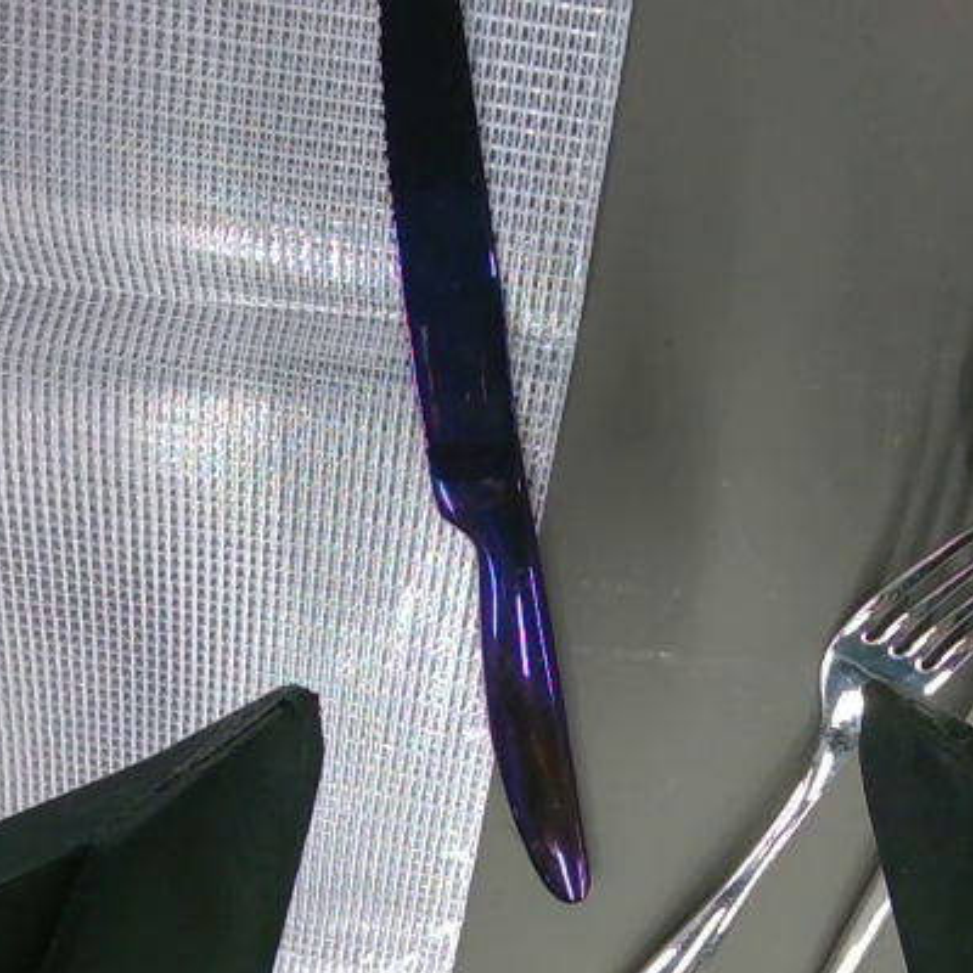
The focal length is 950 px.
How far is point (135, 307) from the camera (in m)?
0.188
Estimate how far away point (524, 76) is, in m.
0.167
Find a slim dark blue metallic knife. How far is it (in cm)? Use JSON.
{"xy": [429, 98], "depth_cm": 16.6}
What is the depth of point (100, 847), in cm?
8.5
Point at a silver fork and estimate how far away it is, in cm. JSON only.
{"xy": [947, 606], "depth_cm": 20.1}
